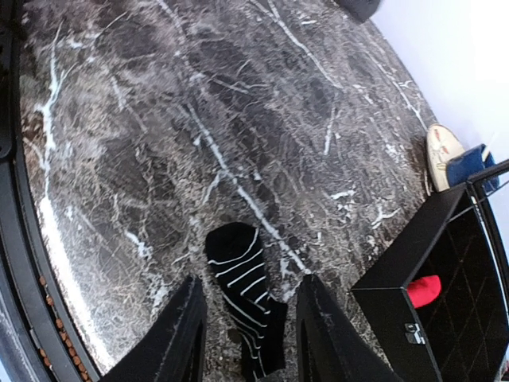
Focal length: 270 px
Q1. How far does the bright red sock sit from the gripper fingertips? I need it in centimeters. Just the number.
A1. 28.3

